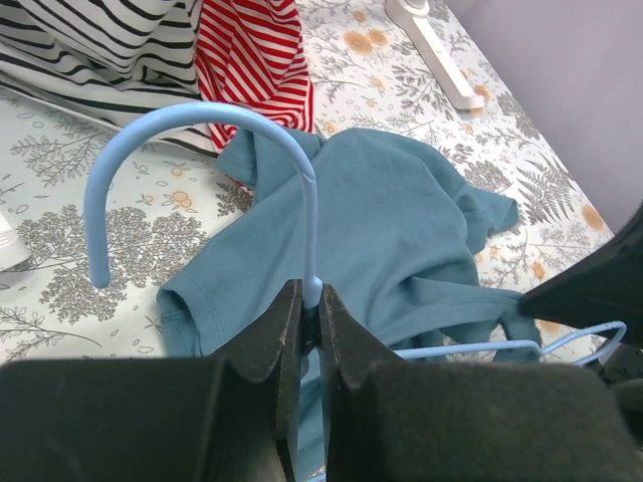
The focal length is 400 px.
larger camera distance pixel x=81, y=351 or pixel x=116, y=117: pixel x=116, y=117
larger camera distance pixel x=601, y=270 or pixel x=545, y=111: pixel x=545, y=111
larger camera distance pixel x=215, y=138 or pixel x=518, y=252: pixel x=518, y=252
pixel x=212, y=400 depth estimate (cm): 3.7
real distance pixel x=81, y=351 to pixel x=215, y=138 (cm): 19.2
